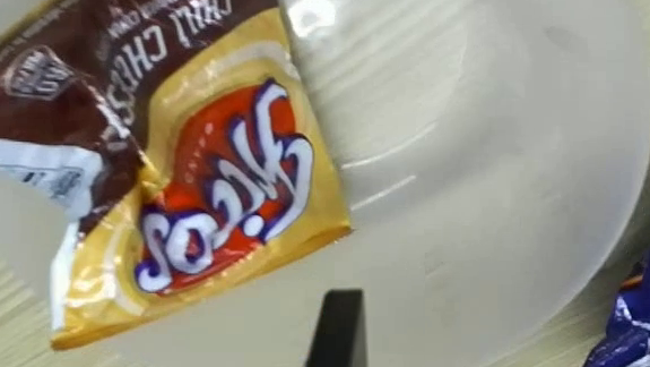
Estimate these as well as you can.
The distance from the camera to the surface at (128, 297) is 25.9 cm.
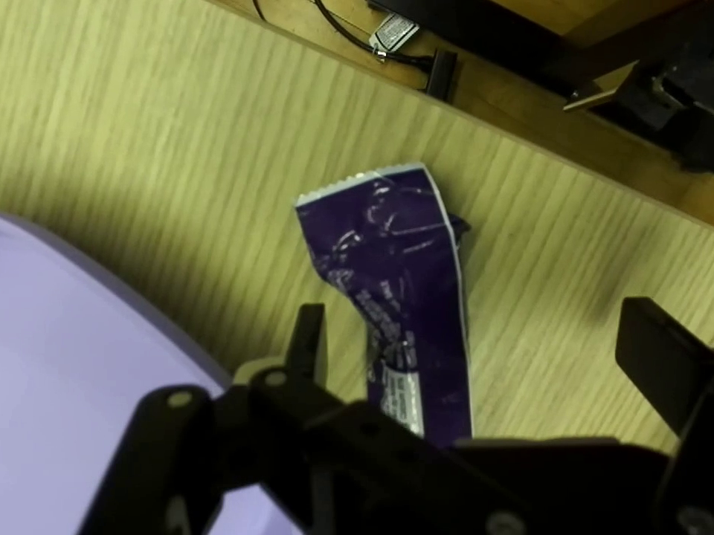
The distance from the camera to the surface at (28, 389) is 19.1 cm.
